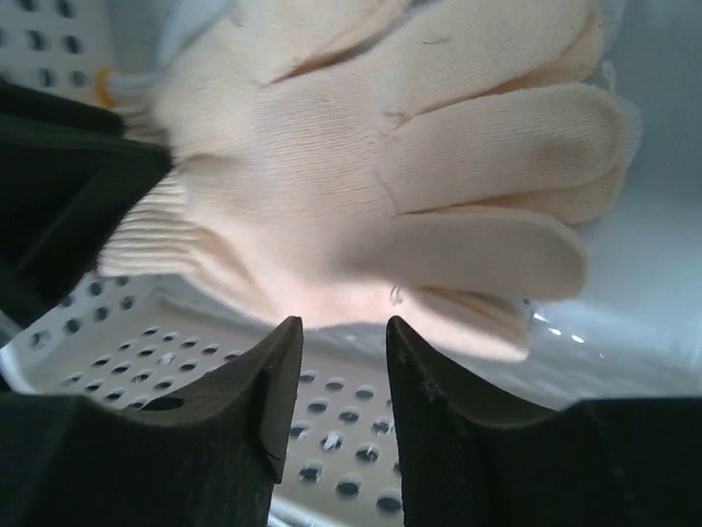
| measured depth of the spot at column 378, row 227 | 14.4 cm |
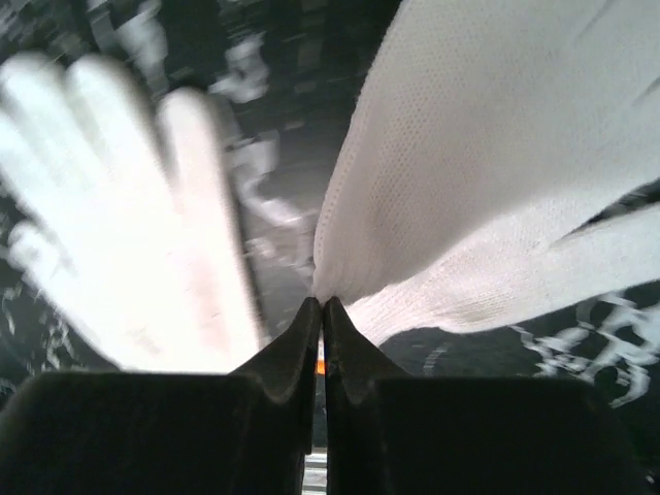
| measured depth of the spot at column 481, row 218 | 16.3 cm |
